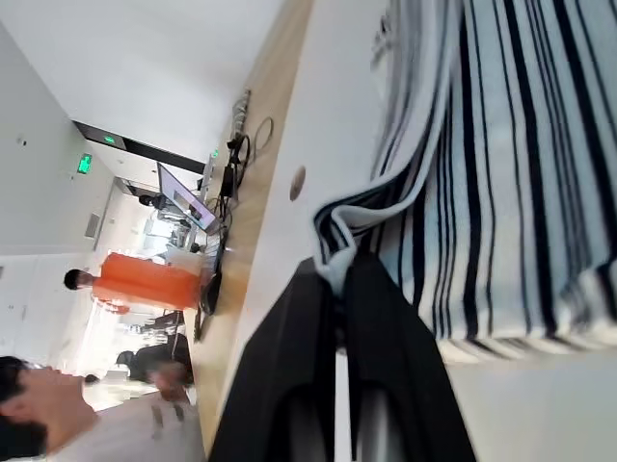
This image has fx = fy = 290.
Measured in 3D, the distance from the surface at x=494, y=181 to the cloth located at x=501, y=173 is 0.5 cm.
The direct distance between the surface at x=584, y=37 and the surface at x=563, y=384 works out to 16.1 cm.
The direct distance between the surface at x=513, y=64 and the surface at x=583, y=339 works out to 14.3 cm.
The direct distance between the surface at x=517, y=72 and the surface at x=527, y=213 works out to 7.9 cm.
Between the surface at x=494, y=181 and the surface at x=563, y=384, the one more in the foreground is the surface at x=563, y=384.
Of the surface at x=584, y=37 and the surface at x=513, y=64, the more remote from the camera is the surface at x=513, y=64.
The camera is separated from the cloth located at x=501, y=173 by 15.2 cm.
